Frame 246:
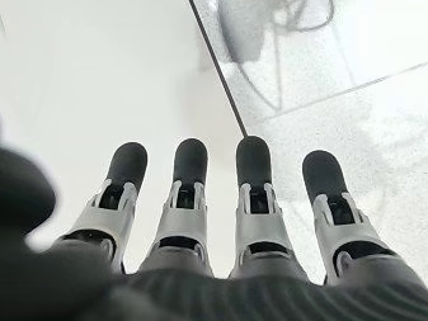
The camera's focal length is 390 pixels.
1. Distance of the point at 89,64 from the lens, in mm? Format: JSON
{"result_mm": 279}
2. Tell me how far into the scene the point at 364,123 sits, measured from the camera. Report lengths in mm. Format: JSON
{"result_mm": 586}
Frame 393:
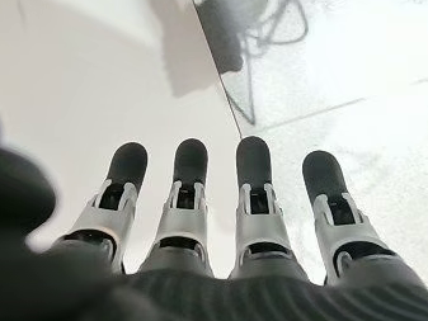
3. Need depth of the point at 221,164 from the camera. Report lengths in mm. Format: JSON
{"result_mm": 423}
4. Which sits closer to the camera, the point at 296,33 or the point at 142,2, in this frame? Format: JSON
{"result": "point at 142,2"}
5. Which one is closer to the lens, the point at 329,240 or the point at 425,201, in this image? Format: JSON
{"result": "point at 329,240"}
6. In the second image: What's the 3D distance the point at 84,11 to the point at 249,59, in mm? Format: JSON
{"result_mm": 365}
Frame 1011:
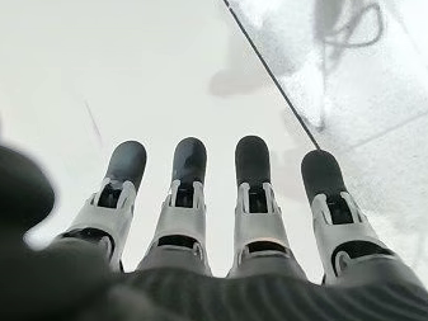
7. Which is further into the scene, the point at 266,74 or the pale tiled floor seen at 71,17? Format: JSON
{"result": "point at 266,74"}
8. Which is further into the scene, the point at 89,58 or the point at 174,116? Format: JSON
{"result": "point at 174,116"}
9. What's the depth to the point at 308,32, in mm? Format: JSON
{"result_mm": 557}
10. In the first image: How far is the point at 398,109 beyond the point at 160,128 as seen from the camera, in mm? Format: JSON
{"result_mm": 230}
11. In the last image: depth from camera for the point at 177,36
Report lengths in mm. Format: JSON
{"result_mm": 355}
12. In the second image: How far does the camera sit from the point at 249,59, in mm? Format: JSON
{"result_mm": 587}
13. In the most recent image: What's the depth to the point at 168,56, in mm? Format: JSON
{"result_mm": 324}
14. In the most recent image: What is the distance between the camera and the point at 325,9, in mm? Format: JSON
{"result_mm": 543}
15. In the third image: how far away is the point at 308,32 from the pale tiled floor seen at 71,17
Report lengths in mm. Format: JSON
{"result_mm": 389}
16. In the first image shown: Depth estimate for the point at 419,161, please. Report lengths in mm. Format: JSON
{"result_mm": 585}
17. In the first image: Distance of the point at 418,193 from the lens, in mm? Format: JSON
{"result_mm": 596}
